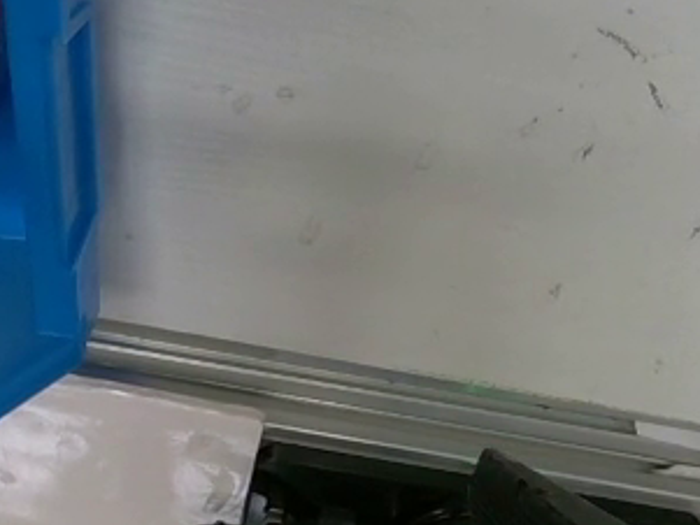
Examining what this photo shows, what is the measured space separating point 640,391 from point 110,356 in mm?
214

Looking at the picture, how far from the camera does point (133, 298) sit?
350 millimetres

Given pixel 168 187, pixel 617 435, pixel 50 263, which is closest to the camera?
pixel 50 263

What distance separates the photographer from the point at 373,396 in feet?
1.24

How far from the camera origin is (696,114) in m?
0.31

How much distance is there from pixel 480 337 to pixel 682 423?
9.7 cm

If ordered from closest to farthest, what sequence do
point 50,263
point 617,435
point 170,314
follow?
point 50,263, point 170,314, point 617,435

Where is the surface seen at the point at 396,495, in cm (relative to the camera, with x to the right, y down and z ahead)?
(2.0, 10.4, 40.2)

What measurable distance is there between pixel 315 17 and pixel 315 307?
0.364 ft

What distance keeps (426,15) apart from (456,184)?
0.195 ft

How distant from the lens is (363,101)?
306 millimetres

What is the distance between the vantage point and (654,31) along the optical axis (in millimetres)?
294

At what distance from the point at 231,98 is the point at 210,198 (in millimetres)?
39

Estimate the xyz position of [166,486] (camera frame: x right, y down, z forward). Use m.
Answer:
(-0.084, 0.102, 0.403)

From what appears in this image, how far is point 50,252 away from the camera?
27.5cm

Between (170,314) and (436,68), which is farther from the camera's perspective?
(170,314)

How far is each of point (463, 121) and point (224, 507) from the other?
0.688 feet

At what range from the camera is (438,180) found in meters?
0.32

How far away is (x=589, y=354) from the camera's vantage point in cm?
36.4

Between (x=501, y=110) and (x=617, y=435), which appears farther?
(x=617, y=435)

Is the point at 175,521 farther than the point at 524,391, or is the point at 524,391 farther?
the point at 175,521

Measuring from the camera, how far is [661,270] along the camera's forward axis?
1.122 feet

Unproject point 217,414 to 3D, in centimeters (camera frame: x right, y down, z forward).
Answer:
(-5.6, 6.4, 37.7)
